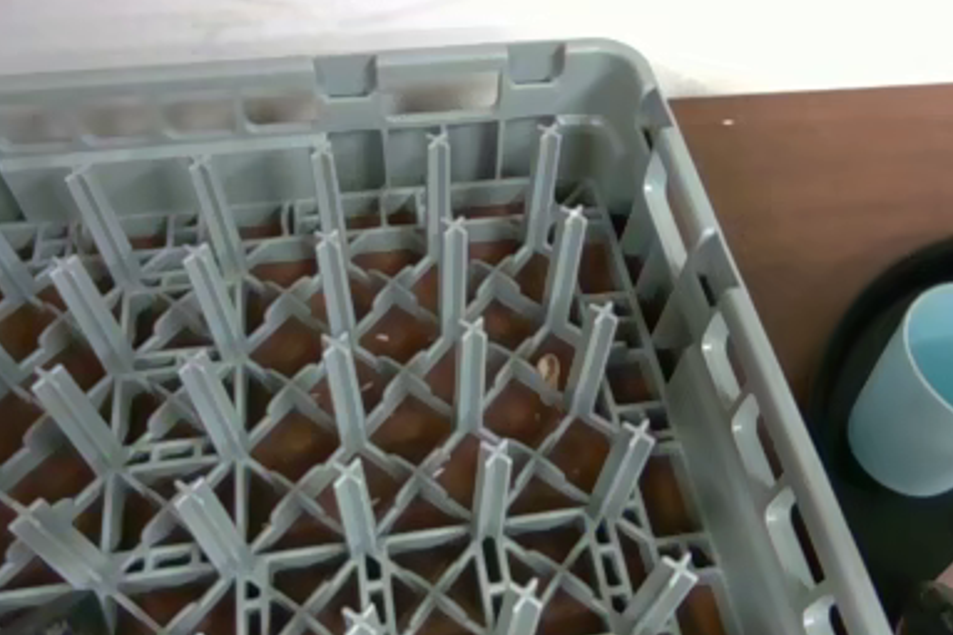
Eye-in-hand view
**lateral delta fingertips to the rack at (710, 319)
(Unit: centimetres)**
8.5 cm to the right.

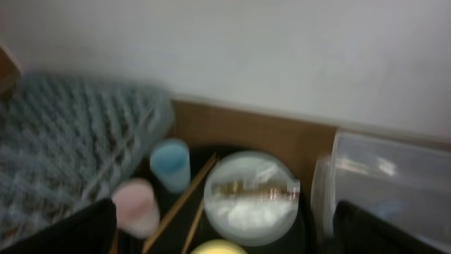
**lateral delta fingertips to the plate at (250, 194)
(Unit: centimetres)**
5.2 cm to the right.

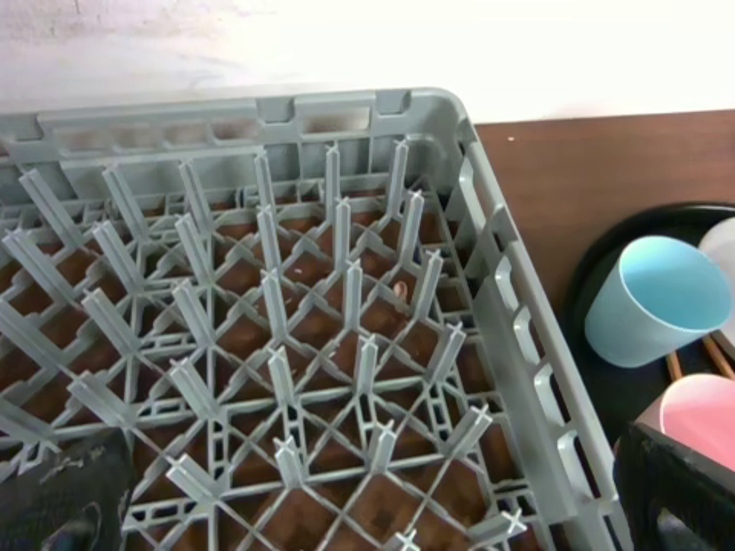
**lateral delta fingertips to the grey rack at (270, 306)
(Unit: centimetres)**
7.6 cm to the left.

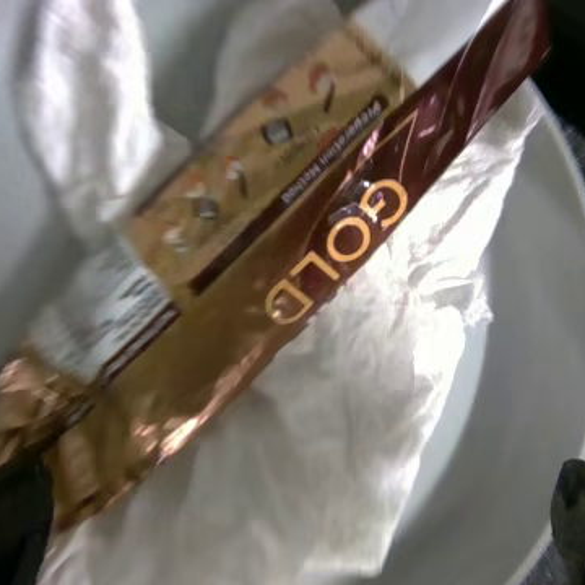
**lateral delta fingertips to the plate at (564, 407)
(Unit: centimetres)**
6.4 cm to the right.

